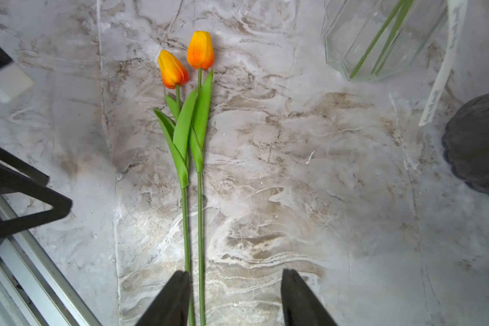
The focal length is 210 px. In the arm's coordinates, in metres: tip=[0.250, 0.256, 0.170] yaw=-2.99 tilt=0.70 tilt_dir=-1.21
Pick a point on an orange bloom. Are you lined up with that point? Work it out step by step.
Orange bloom: pixel (173, 72)
Where the gripper would land if it went straight down: (259, 238)
Offset right in the image ≈ -0.102 m
Offset up in the image ≈ 0.186 m
Image right, in the arm's axes = (cos(yaw), sin(yaw)) = (cos(-2.99), sin(-2.99)) = (-0.989, -0.151)
Image up, in the arm's axes = (-sin(yaw), cos(yaw)) = (0.151, -0.989)
Move = offset right × image right + offset up × image up = -0.102 × (-0.989, -0.151) + 0.186 × (0.151, -0.989) = (0.129, -0.169) m
New position = tip + move = (0.250, 0.256) + (0.129, -0.169) = (0.379, 0.087) m
Length of the move = √(0.129² + (-0.169)²) = 0.213 m
Lined up (within 0.02 m)? 0.213 ≥ 0.02, so no
